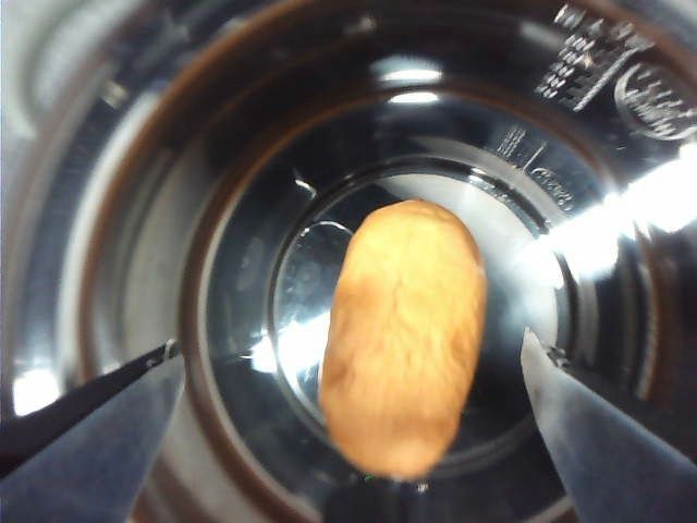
Q1. The steamer @ (143, 162) and the spot at pixel (325, 159): which one is nearer to the camera?
A: the steamer @ (143, 162) B: the spot at pixel (325, 159)
A1. A

Q2. how far apart the spot at pixel (139, 365) and the potato @ (405, 338)
A: 75 millimeters B: 47 millimeters C: 30 millimeters
A2. A

Q3. Work out how far the steamer @ (143, 162) is from the spot at pixel (218, 105).
A: 15 millimeters B: 59 millimeters C: 117 millimeters D: 29 millimeters
A3. D

Q4. the camera and the potato @ (405, 338) more than 300 millimeters apart?
A: No B: Yes
A4. A

Q5. Which one is more in the foreground, the spot at pixel (390, 393) or the spot at pixel (139, 365)?
A: the spot at pixel (139, 365) B: the spot at pixel (390, 393)
A5. A

Q6. Distance, the spot at pixel (325, 159) to the spot at pixel (109, 40)?
A: 97 millimeters B: 57 millimeters
A6. A

